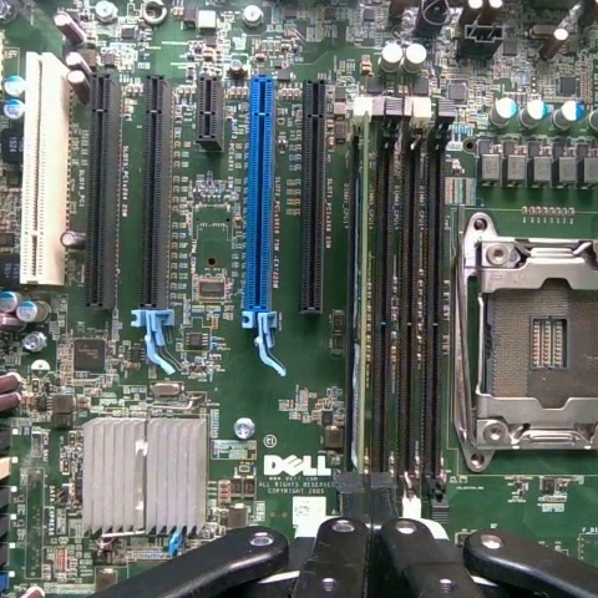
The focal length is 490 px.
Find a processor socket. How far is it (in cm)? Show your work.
Position in the image: (550, 338)
Edge pixels: (547, 239), (549, 448)
Span in pixels = sqrt((549 - 547)^2 + (448 - 239)^2) = 209 px
True span: about 8.4 cm
Depth = focal length * true span / span in pixels = 490 * 8.4 / 209 = 19.7 cm
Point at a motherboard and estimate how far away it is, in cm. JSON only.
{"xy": [218, 363], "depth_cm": 19.6}
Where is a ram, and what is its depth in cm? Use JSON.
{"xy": [356, 287], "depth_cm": 19.6}
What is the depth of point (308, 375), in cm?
19.7
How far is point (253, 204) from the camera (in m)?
0.190
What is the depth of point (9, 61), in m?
0.195
